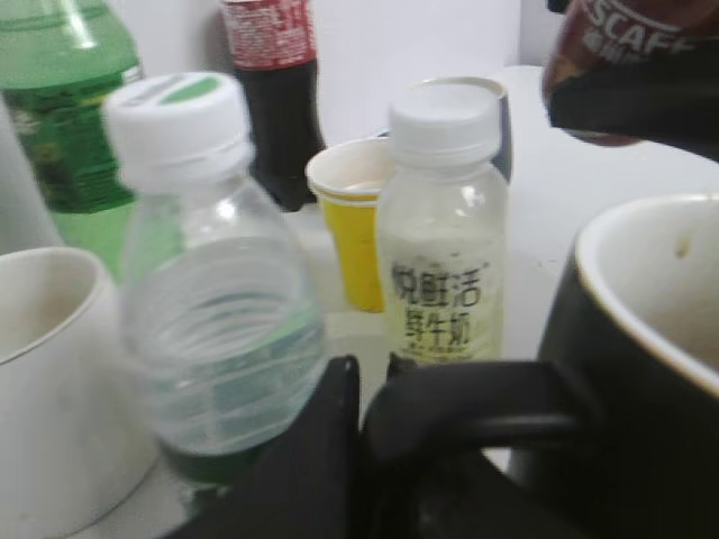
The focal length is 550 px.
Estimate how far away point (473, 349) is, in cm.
22.5
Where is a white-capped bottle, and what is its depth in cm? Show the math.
Location: (443, 204)
Edges: (376, 218), (504, 223)
Apparent size = √((504 − 376)² + (223 − 218)²) = 128 px
Actual size ≈ 4.7 cm
Distance from the camera = focal length × actual size / apparent size = 550 × 4.7 / 128 = 20.2 cm
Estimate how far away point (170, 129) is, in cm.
12.2
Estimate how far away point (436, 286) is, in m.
0.205
